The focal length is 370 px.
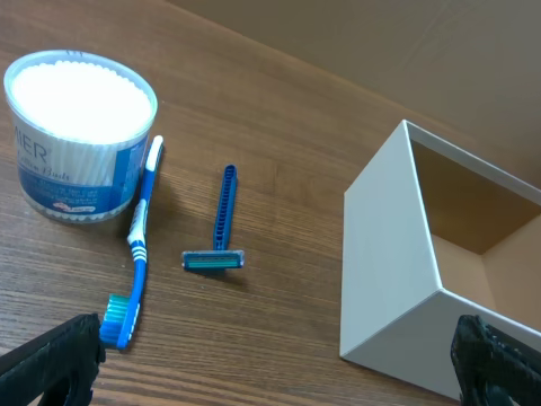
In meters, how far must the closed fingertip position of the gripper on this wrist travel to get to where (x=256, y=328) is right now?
0.17

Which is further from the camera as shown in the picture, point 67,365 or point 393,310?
point 393,310

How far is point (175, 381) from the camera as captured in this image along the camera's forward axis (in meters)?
0.21

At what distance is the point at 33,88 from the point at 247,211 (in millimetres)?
176

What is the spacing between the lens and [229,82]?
45.0 cm

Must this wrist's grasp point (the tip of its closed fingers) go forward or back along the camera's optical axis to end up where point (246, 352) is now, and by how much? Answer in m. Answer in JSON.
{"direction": "forward", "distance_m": 0.143}

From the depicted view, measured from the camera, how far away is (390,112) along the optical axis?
0.60 meters

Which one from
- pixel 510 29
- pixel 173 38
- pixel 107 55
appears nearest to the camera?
pixel 107 55

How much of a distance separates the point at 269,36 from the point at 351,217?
0.35m

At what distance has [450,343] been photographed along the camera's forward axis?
234 mm

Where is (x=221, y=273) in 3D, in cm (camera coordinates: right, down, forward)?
(-3.6, 5.2, 27.0)

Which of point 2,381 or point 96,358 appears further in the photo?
point 96,358

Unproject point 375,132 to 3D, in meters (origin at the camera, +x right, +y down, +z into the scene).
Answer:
(0.152, -0.102, 0.525)

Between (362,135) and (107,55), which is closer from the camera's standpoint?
(107,55)

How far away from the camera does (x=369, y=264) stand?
284 mm

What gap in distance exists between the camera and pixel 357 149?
47.1 centimetres

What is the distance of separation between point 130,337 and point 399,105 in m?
0.57

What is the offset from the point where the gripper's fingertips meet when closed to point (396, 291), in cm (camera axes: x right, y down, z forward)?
(8.1, 2.4, 14.1)

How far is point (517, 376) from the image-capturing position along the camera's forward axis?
6.9 centimetres

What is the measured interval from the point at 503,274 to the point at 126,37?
49.7cm

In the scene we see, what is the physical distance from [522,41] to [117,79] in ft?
1.97

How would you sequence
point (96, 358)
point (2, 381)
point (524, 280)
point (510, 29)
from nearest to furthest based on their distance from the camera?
1. point (2, 381)
2. point (96, 358)
3. point (524, 280)
4. point (510, 29)

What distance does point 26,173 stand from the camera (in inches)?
8.83

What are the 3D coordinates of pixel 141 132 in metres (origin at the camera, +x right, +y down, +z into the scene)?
(-0.079, -0.043, 0.226)

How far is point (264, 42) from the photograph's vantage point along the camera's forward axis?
0.57 m

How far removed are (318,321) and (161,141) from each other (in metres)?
0.20

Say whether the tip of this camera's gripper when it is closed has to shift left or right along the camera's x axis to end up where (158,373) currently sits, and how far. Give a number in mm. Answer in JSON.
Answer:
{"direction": "left", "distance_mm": 66}
